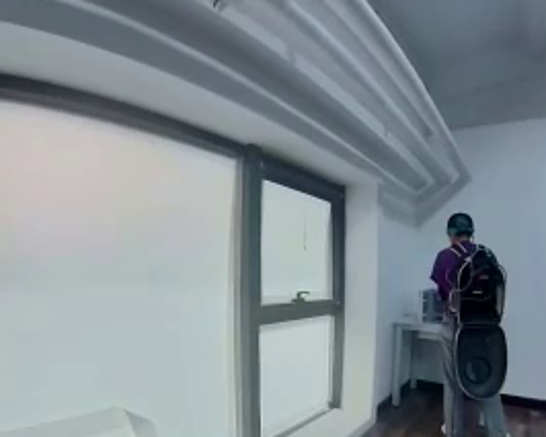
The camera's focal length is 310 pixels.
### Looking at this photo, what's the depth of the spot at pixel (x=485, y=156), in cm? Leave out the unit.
254.4

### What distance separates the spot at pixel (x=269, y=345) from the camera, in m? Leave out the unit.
1.680

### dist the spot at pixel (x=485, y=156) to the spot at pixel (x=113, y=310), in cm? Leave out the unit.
308.0

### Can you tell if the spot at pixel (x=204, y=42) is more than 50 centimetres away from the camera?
yes

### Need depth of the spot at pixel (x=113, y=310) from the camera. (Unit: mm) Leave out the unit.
1105

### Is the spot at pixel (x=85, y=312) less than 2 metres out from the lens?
yes

